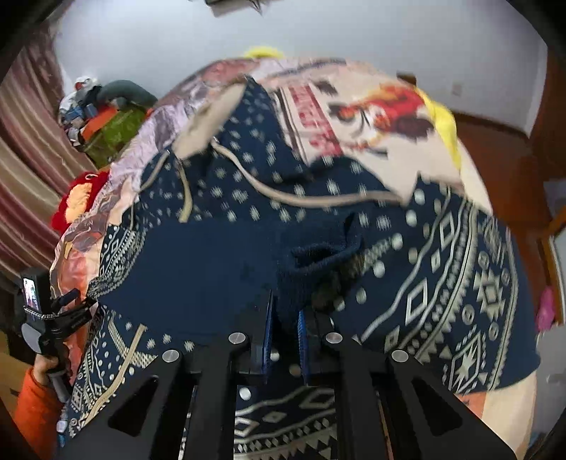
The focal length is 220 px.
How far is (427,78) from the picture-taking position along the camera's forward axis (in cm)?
85.4

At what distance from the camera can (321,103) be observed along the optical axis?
282mm

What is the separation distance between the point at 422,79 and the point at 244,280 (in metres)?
1.532

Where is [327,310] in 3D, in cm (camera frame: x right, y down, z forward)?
(2.5, 4.4, 12.6)

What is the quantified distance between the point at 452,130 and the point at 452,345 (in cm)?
32.2

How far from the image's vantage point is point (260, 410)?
0.109 meters

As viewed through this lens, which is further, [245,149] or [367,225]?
[245,149]

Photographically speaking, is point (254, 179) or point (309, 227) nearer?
point (309, 227)

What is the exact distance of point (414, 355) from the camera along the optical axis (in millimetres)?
95

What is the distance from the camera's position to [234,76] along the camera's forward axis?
448 millimetres

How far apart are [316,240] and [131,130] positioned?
1695mm

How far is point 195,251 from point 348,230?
5.89 inches

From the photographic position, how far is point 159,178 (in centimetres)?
27.3

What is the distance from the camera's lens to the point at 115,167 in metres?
0.443

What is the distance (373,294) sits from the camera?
0.398 feet

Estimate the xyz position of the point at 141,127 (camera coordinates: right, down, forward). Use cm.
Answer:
(-44.6, -34.3, 50.2)

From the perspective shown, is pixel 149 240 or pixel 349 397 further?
pixel 149 240
